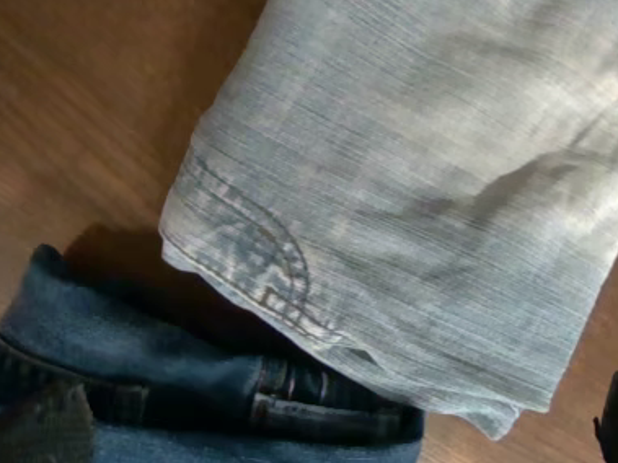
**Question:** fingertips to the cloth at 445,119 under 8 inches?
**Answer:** Yes

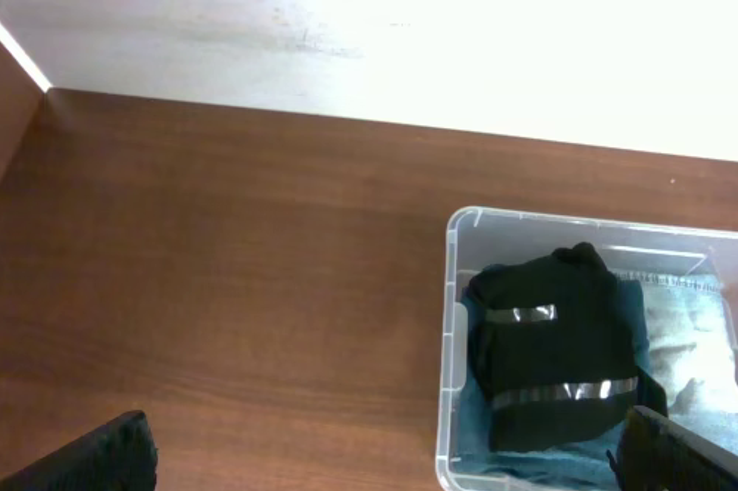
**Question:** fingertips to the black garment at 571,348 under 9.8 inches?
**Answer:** No

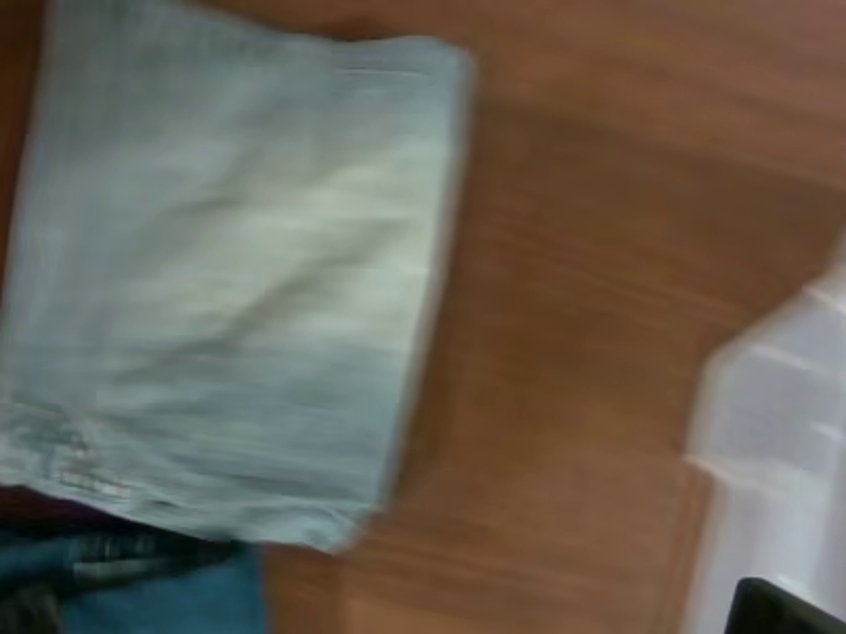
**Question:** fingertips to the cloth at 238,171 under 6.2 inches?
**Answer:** No

